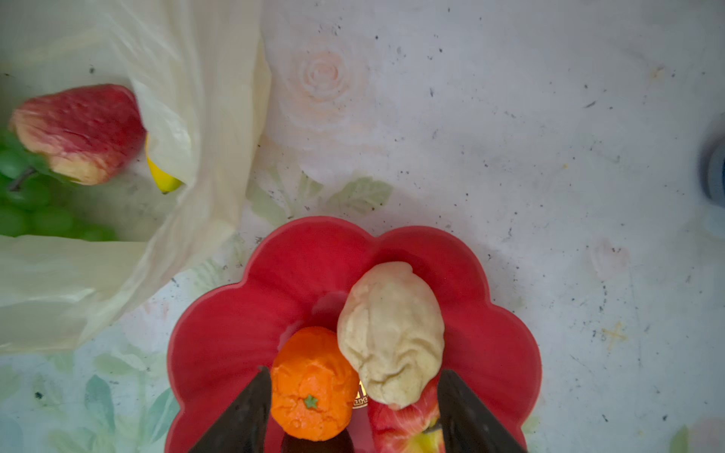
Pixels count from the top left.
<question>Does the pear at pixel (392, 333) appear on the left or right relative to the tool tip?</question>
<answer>Right</answer>
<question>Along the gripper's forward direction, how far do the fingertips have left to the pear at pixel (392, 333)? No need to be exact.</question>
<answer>4 centimeters</answer>
